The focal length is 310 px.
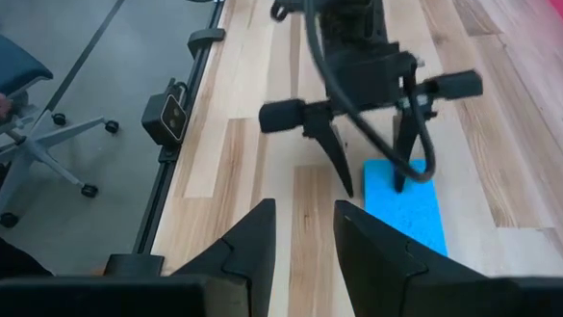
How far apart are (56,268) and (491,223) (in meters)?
1.683

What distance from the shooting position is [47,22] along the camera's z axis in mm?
2912

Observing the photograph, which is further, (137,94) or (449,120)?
(137,94)

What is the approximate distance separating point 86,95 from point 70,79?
12.26 inches

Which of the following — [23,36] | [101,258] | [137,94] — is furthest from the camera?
[23,36]

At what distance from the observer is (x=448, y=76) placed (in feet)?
0.840

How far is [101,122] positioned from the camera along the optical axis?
70.52 inches

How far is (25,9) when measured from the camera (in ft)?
10.508

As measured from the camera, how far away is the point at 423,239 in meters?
0.265

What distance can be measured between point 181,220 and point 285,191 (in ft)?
0.384

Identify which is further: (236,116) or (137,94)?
(137,94)

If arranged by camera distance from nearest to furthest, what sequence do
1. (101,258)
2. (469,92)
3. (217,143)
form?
1. (469,92)
2. (217,143)
3. (101,258)

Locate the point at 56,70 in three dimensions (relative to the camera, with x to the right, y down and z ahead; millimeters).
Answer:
(-1757, -683, 2360)

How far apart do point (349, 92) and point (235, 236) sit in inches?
7.25

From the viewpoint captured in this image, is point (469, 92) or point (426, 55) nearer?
point (469, 92)

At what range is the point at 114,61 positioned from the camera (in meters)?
2.282

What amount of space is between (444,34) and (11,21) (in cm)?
418.1

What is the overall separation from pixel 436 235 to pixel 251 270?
0.250m

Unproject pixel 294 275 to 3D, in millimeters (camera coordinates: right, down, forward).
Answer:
(11, 106, 283)

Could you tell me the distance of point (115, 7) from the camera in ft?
9.297

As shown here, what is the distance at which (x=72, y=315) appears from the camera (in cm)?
3.5

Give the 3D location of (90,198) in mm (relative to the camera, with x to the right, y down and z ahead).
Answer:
(-975, 207, 1561)

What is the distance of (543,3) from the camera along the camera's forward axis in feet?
1.421
